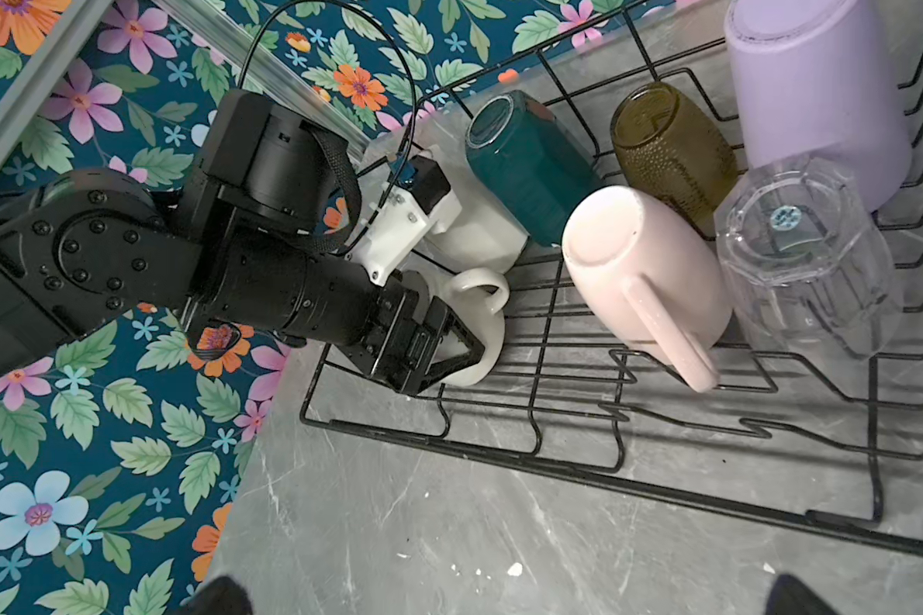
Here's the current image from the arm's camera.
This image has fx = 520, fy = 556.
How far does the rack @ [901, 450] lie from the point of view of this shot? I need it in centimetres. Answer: 27.7 cm.
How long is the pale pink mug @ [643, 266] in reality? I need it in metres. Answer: 0.115 m.
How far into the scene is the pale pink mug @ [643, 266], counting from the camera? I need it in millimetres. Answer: 281 mm.
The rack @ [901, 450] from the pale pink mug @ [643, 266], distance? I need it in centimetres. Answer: 16.4 cm.
